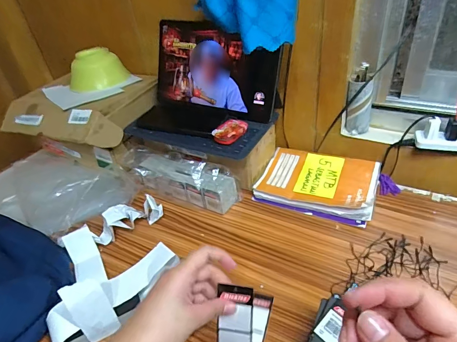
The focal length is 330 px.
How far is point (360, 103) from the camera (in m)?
0.583
